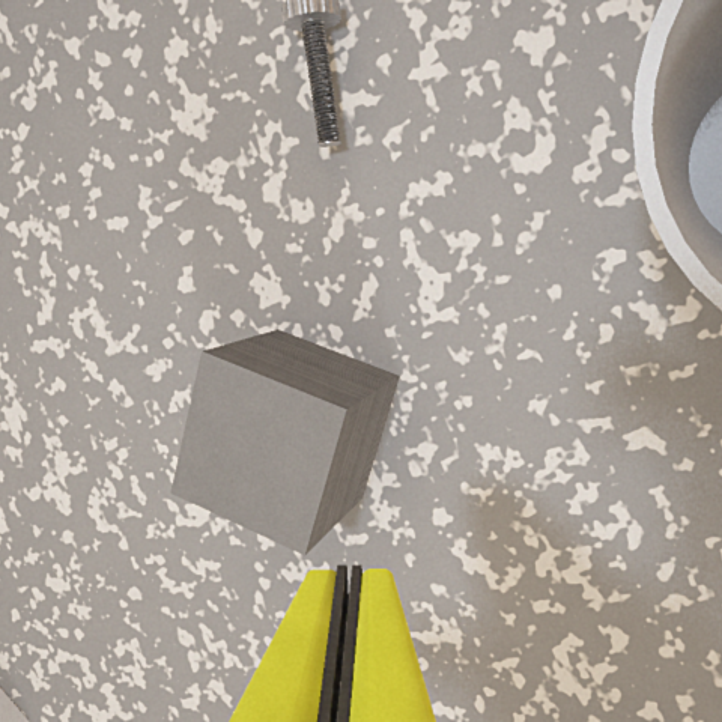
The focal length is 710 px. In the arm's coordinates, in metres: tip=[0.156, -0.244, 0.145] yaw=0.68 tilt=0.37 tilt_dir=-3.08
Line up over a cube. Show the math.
Cube: pixel (282, 435)
Spot straight below the gripper: (496, 405)
Offset right in the picture ≈ -0.057 m
Offset up in the picture ≈ -0.001 m
Picture right, in the arm's axes = (cos(yaw), sin(yaw)) = (cos(0.68), sin(0.68)) = (0.778, 0.629)
Picture up, in the arm's axes = (-sin(yaw), cos(yaw)) = (-0.629, 0.778)
Move = offset right × picture right + offset up × picture up = -0.057 × (0.778, 0.629) + (-0.001) × (-0.629, 0.778) = (-0.044, -0.037) m
New position = tip + move = (0.156, -0.244) + (-0.044, -0.037) = (0.112, -0.281) m
Length of the move = √((-0.044)² + (-0.037)²) = 0.057 m
Already lined up (within 0.02 m)? 0.057 ≥ 0.02, so no
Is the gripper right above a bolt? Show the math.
Bolt: pixel (318, 59)
Spot straight below the gripper: (496, 405)
Offset right in the picture ≈ -0.058 m
Offset up in the picture ≈ 0.116 m
Picture right, in the arm's axes = (cos(yaw), sin(yaw)) = (cos(0.68), sin(0.68)) = (0.778, 0.629)
Picture up, in the arm's axes = (-sin(yaw), cos(yaw)) = (-0.629, 0.778)
Move = offset right × picture right + offset up × picture up = -0.058 × (0.778, 0.629) + 0.116 × (-0.629, 0.778) = (-0.118, 0.054) m
New position = tip + move = (0.156, -0.244) + (-0.118, 0.054) = (0.038, -0.190) m
Length of the move = √((-0.118)² + 0.054²) = 0.130 m
Lined up (within 0.02 m)? 0.130 ≥ 0.02, so no
